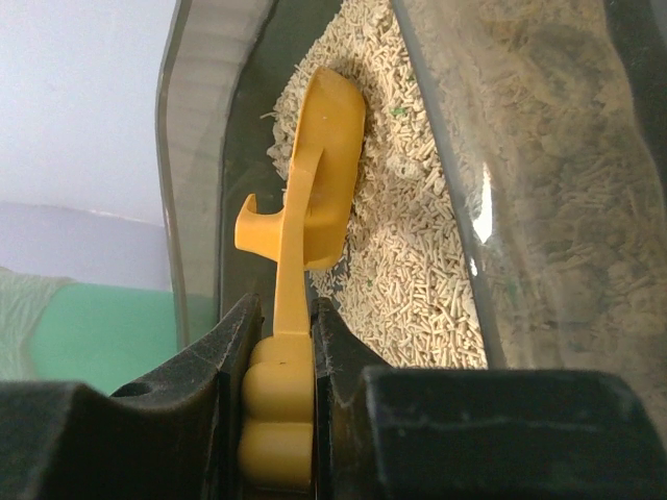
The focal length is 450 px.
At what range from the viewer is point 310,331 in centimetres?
11.8

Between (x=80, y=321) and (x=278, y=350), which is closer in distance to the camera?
(x=278, y=350)

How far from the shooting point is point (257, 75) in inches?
11.67

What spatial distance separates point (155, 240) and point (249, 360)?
33.72 inches

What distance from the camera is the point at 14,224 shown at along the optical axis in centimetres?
77.3

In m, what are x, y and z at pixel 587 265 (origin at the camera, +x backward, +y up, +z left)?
(-0.140, -0.005, -0.076)

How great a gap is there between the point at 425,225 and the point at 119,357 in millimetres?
197

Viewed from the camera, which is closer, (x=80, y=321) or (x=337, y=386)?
(x=337, y=386)

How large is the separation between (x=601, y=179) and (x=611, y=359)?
53mm

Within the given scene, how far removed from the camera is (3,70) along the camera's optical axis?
1.775ft

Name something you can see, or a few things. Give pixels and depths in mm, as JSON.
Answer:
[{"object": "scoop", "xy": [327, 156], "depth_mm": 197}]

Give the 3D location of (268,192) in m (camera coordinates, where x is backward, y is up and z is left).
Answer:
(-0.313, 0.040, 0.046)

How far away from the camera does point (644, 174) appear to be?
0.424 ft

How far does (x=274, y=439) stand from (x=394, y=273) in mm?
135

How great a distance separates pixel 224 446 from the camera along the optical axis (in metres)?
0.088

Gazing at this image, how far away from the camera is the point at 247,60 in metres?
0.285

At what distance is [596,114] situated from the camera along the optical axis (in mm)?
141

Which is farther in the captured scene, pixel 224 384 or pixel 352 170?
pixel 352 170
